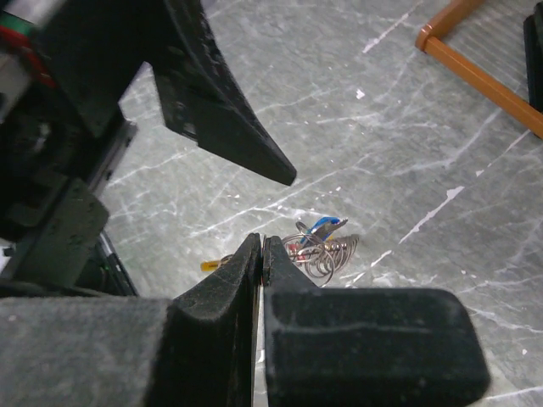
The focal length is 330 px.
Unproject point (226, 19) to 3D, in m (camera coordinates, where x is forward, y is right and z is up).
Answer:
(0.564, -0.087, 0.309)

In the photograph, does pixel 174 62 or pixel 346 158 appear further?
pixel 346 158

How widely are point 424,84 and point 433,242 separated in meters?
0.205

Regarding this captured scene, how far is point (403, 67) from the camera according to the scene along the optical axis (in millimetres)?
446

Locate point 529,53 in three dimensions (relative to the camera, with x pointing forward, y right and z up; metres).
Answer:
(0.386, 0.294, 0.172)

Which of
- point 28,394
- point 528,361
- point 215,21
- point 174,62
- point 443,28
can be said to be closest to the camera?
point 28,394

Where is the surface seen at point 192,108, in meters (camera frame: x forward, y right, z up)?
(0.157, -0.040, 0.043)

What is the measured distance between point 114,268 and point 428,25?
21.96 inches

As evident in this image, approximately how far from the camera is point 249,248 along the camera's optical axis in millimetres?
127

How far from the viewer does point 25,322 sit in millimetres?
36

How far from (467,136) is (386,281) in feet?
0.661

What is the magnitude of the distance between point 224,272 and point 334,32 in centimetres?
48.7

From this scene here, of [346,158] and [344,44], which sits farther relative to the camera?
[344,44]

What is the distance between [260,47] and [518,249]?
447mm

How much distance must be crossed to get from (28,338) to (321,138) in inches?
17.58

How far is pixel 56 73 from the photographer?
97 mm

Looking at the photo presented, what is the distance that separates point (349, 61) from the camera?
473 millimetres

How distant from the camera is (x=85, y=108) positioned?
0.114 metres

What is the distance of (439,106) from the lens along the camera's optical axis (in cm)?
42.1

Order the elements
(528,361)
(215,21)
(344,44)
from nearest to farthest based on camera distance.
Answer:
(528,361)
(344,44)
(215,21)

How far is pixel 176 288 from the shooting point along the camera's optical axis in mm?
482

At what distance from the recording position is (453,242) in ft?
1.252

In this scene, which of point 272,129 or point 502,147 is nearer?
point 502,147
